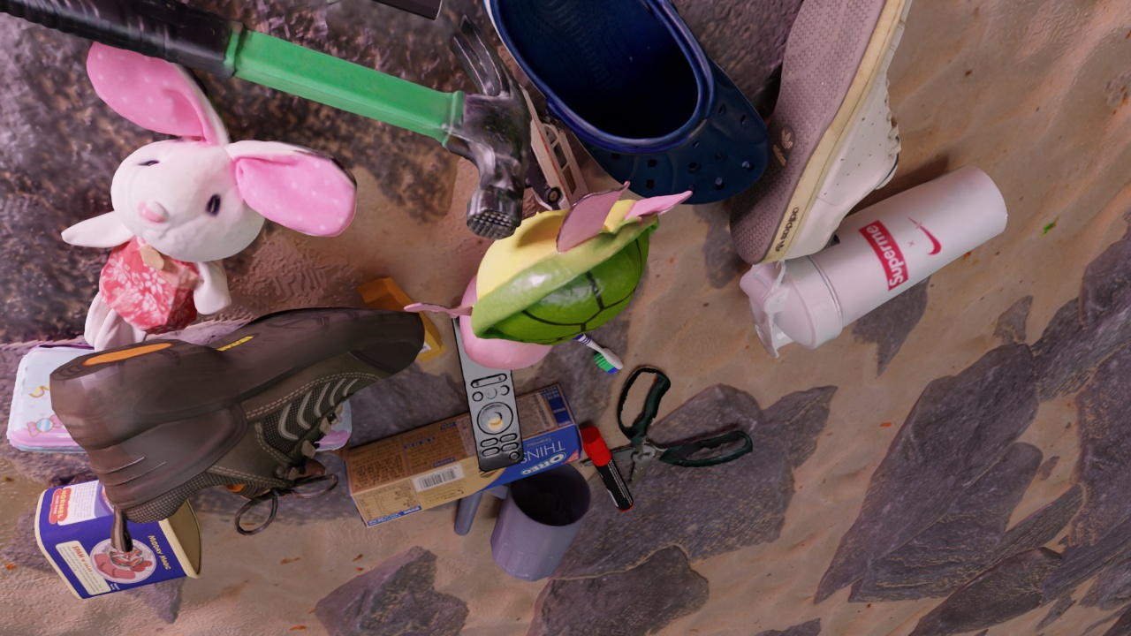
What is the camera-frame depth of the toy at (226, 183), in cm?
47.8
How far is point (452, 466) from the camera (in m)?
0.706
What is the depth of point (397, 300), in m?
0.616
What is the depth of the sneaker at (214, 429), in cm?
50.9
